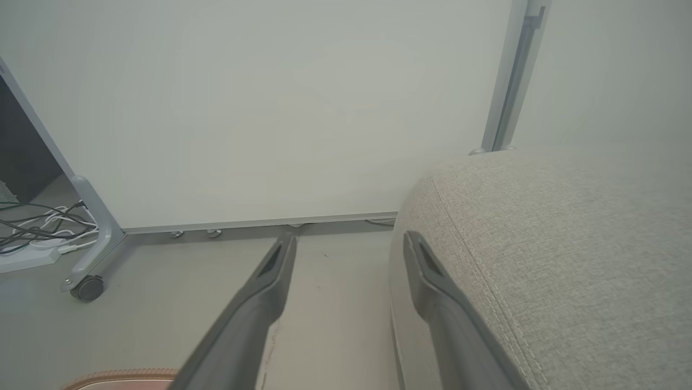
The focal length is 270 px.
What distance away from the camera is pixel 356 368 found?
0.469 metres

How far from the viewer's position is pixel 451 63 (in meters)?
0.508

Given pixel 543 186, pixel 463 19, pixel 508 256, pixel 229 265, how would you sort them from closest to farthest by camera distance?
pixel 508 256 → pixel 543 186 → pixel 463 19 → pixel 229 265

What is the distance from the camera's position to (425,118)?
0.571 meters

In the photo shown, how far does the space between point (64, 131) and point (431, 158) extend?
32.28 inches

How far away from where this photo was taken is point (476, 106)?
56.0 cm

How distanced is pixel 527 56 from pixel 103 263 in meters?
1.149

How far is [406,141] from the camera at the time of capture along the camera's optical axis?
1.966 feet

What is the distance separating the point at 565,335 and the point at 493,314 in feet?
0.127

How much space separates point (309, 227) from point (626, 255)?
70.8 cm

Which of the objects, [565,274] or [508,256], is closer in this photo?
[565,274]

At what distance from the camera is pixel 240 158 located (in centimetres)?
60.7

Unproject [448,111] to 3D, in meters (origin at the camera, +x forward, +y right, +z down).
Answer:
(0.563, 0.218, -0.224)

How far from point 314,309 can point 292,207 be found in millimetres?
266

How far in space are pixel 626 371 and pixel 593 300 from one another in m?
0.040

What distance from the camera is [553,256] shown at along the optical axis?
17.8 cm

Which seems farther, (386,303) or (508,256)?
(386,303)

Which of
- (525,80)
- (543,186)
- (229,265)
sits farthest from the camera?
(229,265)

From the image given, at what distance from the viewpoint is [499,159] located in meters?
0.309

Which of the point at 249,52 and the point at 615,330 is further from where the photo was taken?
the point at 249,52

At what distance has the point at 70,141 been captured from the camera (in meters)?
0.565

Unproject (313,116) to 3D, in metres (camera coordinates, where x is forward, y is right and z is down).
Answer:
(0.558, -0.069, -0.210)

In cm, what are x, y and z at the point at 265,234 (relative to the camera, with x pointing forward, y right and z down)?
(79.2, -24.2, 5.3)
